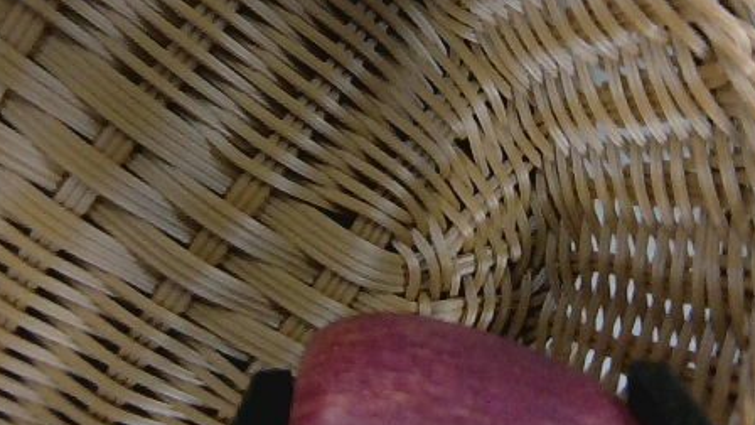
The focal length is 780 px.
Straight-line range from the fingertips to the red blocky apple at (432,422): 1.2 inches.
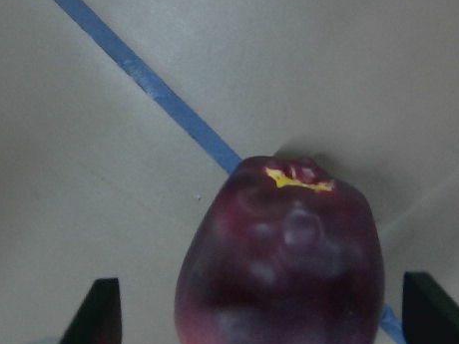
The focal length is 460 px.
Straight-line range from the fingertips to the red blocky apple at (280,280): 0.6 inches.
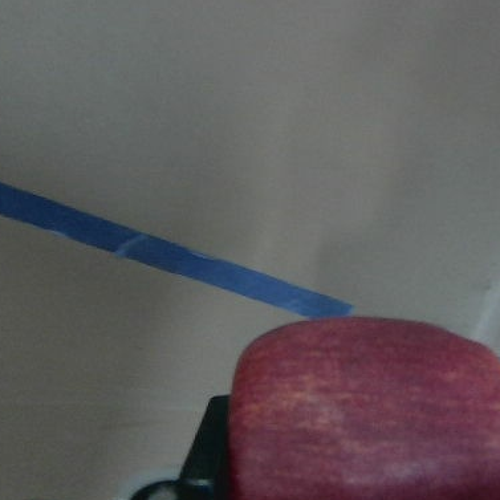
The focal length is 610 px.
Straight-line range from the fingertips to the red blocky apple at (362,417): 1.3 inches.
